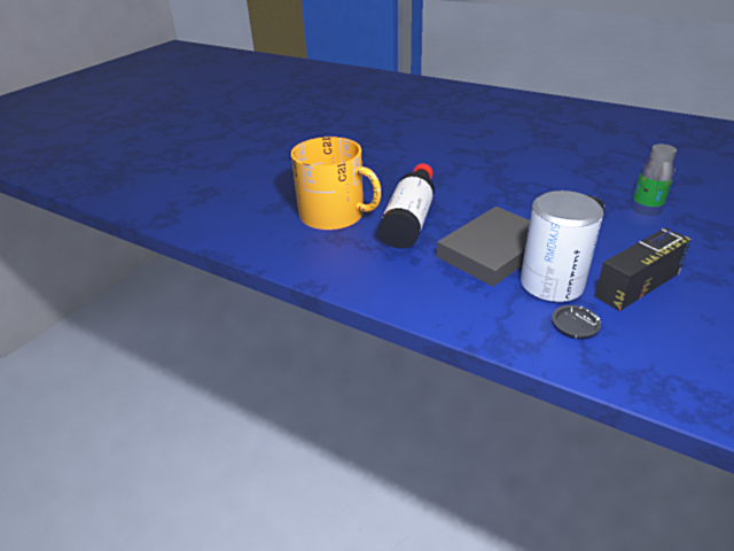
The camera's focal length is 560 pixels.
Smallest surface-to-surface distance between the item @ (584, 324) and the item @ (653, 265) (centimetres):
3.2 centimeters
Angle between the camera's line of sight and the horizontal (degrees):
37 degrees
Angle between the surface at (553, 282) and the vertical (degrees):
0 degrees
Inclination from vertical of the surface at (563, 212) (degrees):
90 degrees
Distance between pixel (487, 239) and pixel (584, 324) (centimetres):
16.4 centimeters
